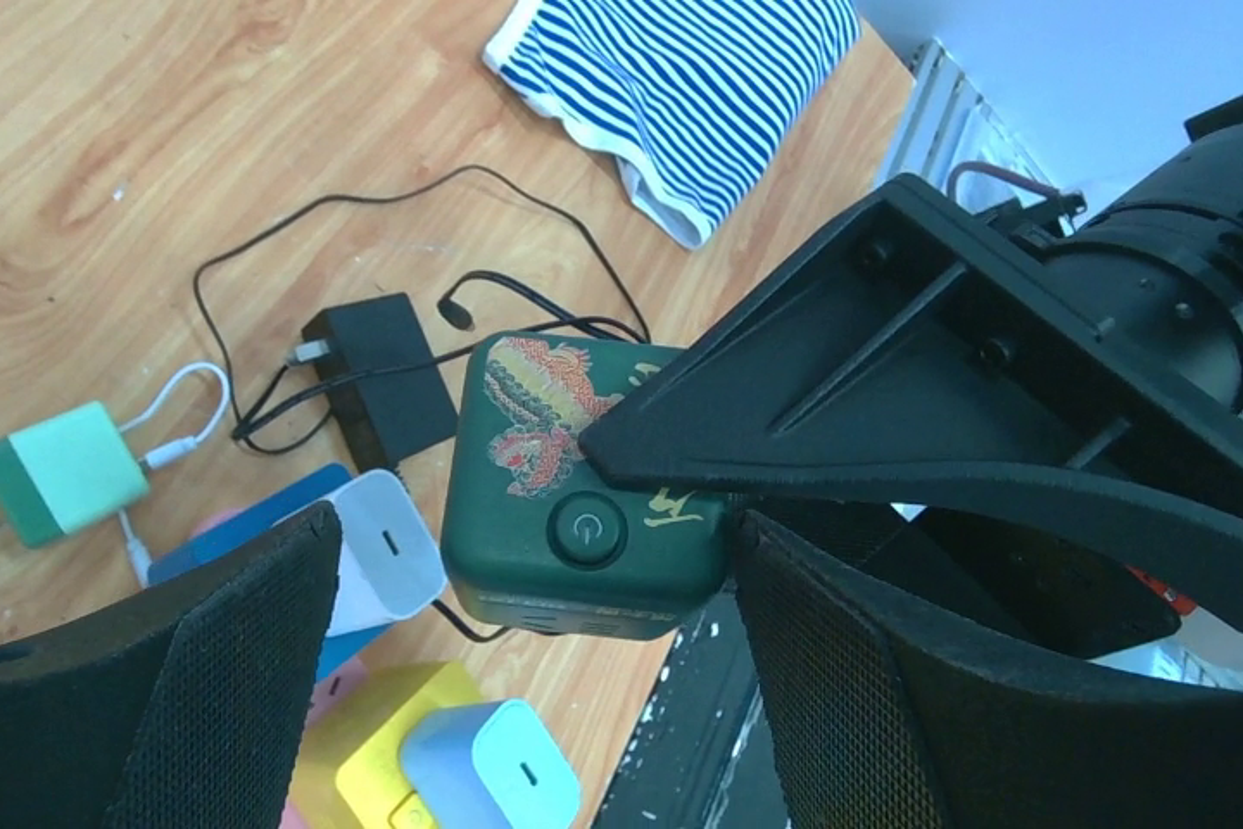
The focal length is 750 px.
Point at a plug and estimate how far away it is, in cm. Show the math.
Position in the image: (61, 470)
Edges: (37, 424), (87, 524)
Apparent size = sqrt((87 - 37)^2 + (524 - 424)^2) = 112 px
True size: about 4.0 cm
Distance from the camera = focal length * true size / apparent size = 750 * 4.0 / 112 = 26.8 cm
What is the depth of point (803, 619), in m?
0.106
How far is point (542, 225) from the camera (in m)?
0.424
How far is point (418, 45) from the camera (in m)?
0.406
